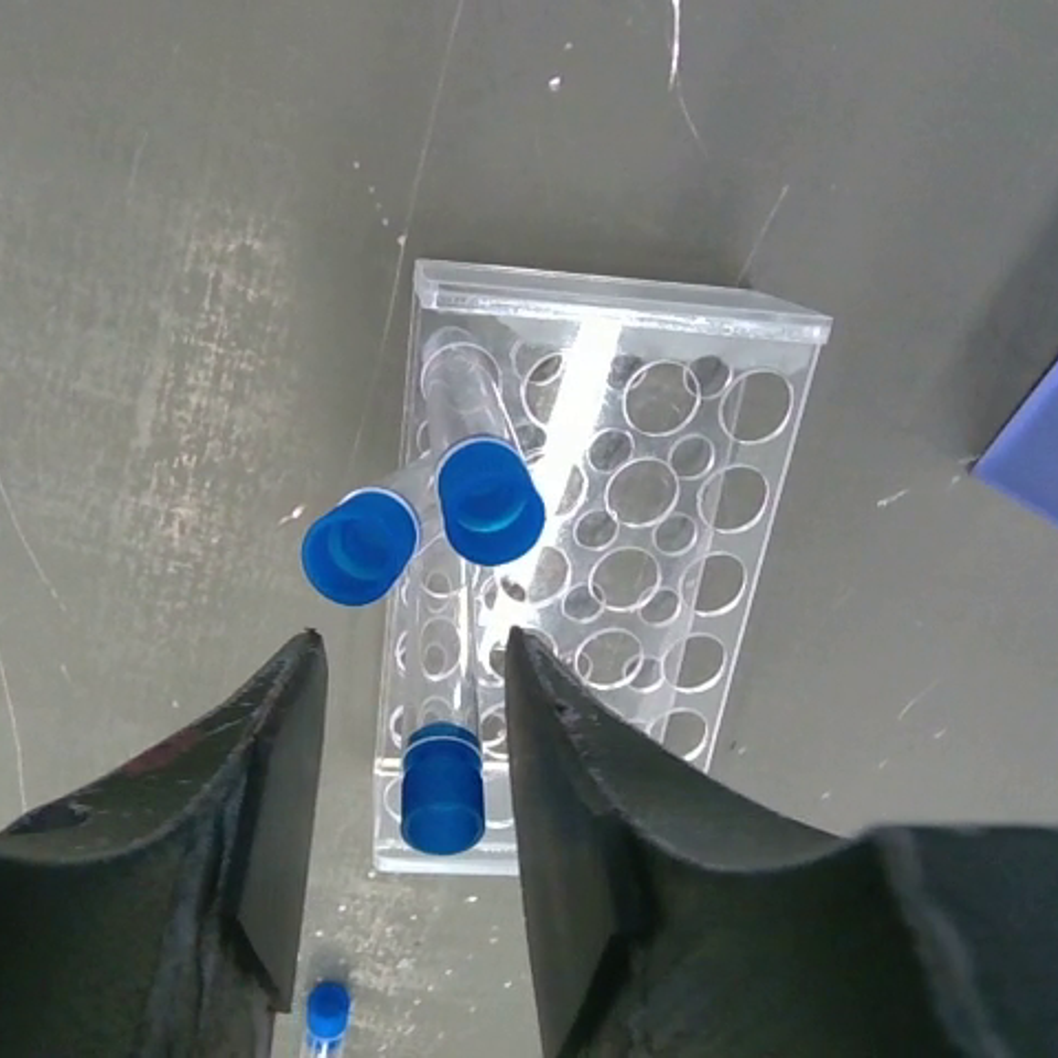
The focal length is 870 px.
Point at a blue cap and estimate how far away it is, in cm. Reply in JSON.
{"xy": [441, 792], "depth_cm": 12.3}
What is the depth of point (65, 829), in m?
0.07
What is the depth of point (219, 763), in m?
0.09
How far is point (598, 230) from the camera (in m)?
0.18
